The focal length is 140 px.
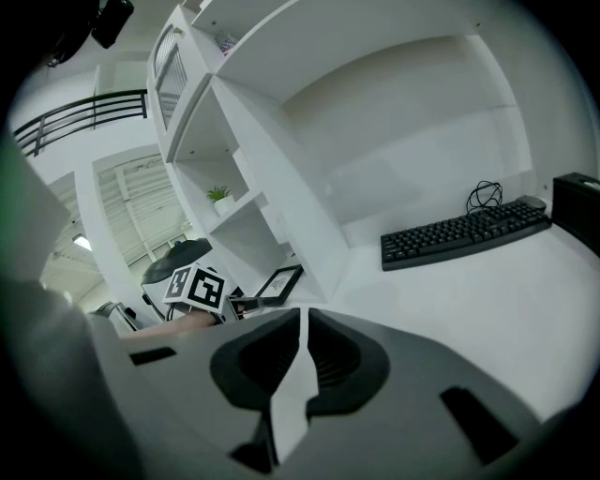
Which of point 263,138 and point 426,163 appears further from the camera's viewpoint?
point 426,163

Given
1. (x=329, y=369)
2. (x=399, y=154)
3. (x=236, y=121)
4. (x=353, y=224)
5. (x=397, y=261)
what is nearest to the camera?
(x=329, y=369)

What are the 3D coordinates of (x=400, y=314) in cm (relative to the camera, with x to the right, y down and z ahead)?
(14.8, 11.4, 17.6)

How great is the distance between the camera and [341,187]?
389mm

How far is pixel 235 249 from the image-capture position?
0.418 metres

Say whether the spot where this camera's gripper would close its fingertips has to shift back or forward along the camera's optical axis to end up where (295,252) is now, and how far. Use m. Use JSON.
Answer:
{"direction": "forward", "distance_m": 0.136}

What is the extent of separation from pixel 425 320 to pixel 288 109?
0.595m

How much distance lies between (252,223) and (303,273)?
255 mm

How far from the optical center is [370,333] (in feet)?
0.211

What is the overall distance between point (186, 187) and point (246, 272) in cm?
31.3

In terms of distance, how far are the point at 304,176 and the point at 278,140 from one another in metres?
0.099

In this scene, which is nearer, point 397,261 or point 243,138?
point 243,138

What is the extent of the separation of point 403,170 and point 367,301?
0.334 metres

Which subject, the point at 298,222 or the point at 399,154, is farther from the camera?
the point at 399,154

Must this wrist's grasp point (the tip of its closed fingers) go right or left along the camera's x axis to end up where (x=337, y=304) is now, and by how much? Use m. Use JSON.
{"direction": "right", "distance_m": 0.074}

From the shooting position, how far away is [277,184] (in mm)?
229

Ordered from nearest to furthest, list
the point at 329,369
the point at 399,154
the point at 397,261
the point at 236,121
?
the point at 329,369 → the point at 236,121 → the point at 397,261 → the point at 399,154

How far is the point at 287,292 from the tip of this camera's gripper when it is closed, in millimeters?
251

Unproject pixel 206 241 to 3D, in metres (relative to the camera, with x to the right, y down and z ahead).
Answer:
(-0.603, 0.010, 0.786)

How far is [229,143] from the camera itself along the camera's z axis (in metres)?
0.387

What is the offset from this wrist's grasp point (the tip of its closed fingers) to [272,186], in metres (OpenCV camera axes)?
(-0.043, -0.140, 0.111)

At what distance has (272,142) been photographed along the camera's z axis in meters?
0.244

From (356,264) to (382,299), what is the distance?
0.138 metres

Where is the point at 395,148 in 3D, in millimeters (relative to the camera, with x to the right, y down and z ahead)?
(237, -236, 290)

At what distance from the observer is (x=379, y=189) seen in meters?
0.348

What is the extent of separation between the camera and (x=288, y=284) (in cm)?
36.8

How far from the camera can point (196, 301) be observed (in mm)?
162
